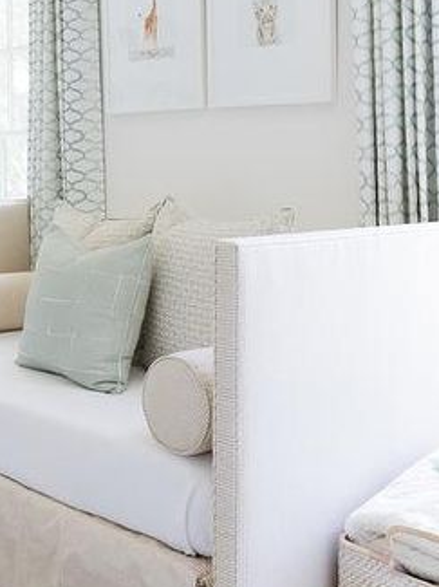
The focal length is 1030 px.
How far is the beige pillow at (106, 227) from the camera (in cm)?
296.3
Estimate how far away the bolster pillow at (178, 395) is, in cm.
194.6
